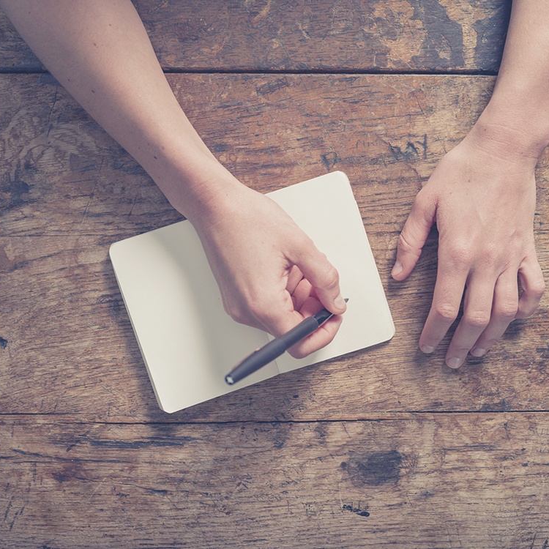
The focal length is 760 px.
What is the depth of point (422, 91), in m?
0.619
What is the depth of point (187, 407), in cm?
61.6
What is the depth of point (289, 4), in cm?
61.4
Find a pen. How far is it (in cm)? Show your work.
Pixel: (277, 346)
Opposite edges: (225, 381), (345, 301)
Size in the image = √((345 - 225)² + (381 - 301)²) = 144 px
Actual size ≈ 10.3 cm
Depth = focal length · actual size / size in the image = 760 · 10.3 / 144 = 54.4 cm
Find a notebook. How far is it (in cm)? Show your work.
Pixel: (198, 305)
Opposite edges: (136, 334), (371, 252)
Size in the image = √((371 - 136)² + (334 - 252)²) = 249 px
Actual size ≈ 19.6 cm
Depth = focal length · actual size / size in the image = 760 · 19.6 / 249 = 59.8 cm
